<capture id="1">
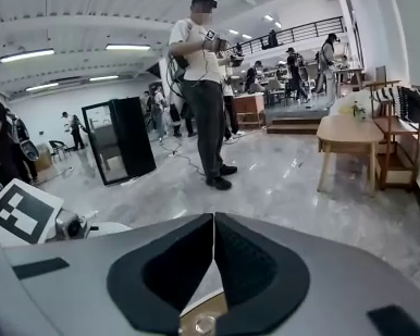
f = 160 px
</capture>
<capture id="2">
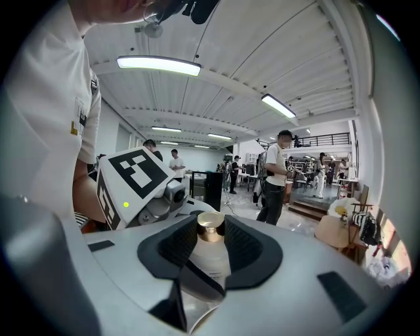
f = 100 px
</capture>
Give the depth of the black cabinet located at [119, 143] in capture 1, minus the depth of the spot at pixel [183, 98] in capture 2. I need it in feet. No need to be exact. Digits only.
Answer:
-1
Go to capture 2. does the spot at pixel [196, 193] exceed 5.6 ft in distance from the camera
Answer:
yes
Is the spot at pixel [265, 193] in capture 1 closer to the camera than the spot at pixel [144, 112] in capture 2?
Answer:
yes
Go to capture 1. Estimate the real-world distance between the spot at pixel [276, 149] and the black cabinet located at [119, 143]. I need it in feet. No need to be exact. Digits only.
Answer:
7
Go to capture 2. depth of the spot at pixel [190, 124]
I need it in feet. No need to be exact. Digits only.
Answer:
13
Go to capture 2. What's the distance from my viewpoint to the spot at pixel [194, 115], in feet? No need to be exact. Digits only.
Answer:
11
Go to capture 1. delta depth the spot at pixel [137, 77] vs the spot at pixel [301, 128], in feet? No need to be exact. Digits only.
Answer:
7
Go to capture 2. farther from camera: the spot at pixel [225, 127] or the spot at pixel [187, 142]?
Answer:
spot at pixel [187, 142]
